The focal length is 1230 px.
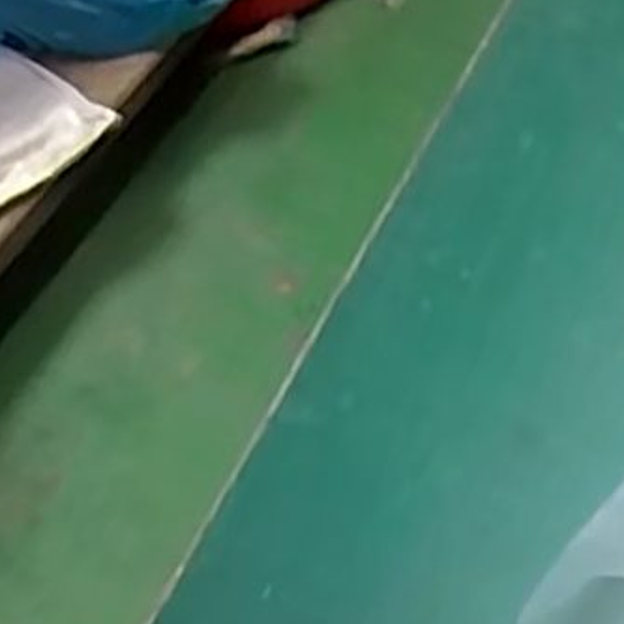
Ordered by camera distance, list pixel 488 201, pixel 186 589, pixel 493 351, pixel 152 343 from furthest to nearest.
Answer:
pixel 152 343 → pixel 488 201 → pixel 493 351 → pixel 186 589

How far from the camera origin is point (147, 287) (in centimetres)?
132.1

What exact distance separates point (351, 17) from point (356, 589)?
50.81 inches

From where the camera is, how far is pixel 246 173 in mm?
1403

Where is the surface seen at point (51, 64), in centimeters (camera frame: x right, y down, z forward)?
(-26.2, -25.1, 125.5)

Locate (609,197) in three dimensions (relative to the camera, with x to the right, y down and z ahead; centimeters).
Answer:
(9.4, -3.6, 37.9)

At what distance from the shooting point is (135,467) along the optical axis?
1239 millimetres

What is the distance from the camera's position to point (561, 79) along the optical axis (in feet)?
1.361

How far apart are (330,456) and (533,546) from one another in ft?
0.195

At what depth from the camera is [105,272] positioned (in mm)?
1338

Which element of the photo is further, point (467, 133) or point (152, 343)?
point (152, 343)

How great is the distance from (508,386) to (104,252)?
3.481 ft

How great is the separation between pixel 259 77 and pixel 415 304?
1.179m

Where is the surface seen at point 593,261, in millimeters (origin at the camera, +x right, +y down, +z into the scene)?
(84, -15, 361)

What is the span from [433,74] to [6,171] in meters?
0.520

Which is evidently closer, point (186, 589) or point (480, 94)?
point (186, 589)

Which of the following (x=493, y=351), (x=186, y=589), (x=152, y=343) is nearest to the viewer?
(x=186, y=589)

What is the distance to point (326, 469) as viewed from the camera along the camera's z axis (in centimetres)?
32.7

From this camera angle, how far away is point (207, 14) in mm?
1210

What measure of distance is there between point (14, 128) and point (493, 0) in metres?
0.594

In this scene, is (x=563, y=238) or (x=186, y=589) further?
(x=563, y=238)

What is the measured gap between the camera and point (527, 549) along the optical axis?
30.4 cm

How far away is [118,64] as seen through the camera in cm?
124.4
